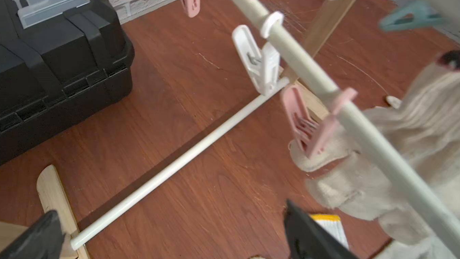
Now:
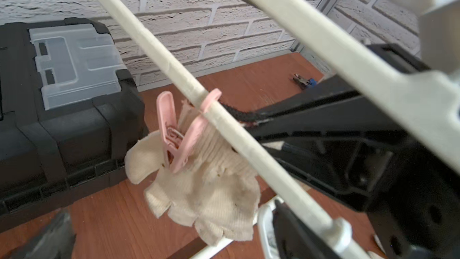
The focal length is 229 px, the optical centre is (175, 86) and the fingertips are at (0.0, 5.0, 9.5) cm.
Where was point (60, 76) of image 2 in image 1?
out of view
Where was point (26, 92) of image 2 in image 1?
[4, 17]
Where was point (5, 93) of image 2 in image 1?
out of view
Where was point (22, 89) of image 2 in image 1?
[1, 15]
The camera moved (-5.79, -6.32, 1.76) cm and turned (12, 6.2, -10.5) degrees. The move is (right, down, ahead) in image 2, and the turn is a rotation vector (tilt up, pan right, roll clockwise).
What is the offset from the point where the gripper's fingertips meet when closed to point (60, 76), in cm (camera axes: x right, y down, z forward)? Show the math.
In image 1: out of view, so can't triangulate
Estimated depth ≈ 26.1 cm
Right of the camera = (x - centre x) * depth / focal length = (60 - 175) * 26.1 / 229 = -13.1 cm
Down from the camera = (y - centre y) * depth / focal length = (76 - 86) * 26.1 / 229 = -1.1 cm
From the fingertips = (right, down, depth) - fingertips = (-13.1, -1.1, 26.1) - (0.0, 5.0, 9.5) = (-13.1, -6.1, 16.6) cm
Between the fingers? no
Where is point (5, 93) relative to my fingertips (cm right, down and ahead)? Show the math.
In image 1: out of view, so can't triangulate
Estimated depth ≈ 23.4 cm
Right of the camera = (x - centre x) * depth / focal length = (5 - 175) * 23.4 / 229 = -17.4 cm
Down from the camera = (y - centre y) * depth / focal length = (93 - 86) * 23.4 / 229 = 0.7 cm
From the fingertips = (right, down, depth) - fingertips = (-17.4, 0.7, 23.4) - (0.0, 5.0, 9.5) = (-17.4, -4.3, 13.9) cm
Between the fingers? no
